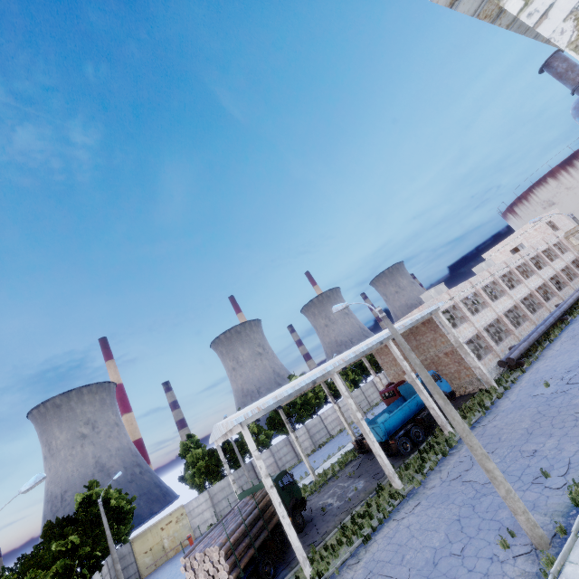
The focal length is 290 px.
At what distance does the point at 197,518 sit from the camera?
34.2 m

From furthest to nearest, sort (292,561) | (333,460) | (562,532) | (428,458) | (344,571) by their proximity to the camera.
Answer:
1. (333,460)
2. (428,458)
3. (292,561)
4. (344,571)
5. (562,532)

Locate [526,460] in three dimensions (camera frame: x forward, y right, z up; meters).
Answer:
(13.42, 11.01, -7.95)

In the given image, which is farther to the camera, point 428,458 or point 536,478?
point 428,458

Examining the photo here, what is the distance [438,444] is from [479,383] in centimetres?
925

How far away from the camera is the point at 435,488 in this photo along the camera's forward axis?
610 inches

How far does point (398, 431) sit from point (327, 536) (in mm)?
9139

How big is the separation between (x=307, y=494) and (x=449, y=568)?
1861 centimetres

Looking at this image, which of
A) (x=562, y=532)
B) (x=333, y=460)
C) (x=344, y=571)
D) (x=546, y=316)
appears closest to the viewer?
(x=562, y=532)

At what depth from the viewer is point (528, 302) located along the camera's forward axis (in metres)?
51.5

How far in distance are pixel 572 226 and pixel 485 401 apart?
47794 millimetres

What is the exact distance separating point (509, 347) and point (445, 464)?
59.2ft

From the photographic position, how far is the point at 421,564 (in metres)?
11.2

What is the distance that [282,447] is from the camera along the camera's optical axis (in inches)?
1614

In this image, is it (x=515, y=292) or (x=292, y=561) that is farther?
(x=515, y=292)

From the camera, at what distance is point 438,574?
10.3 metres

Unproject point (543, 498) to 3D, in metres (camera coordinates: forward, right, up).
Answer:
(10.89, 9.55, -7.84)

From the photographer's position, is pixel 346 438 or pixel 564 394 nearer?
pixel 564 394

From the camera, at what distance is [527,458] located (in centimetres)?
1357

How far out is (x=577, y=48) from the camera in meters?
3.12

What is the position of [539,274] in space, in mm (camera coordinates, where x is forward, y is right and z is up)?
(38312, 33104, 1975)

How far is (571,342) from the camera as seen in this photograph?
24.7 m

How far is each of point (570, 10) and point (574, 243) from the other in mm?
65813
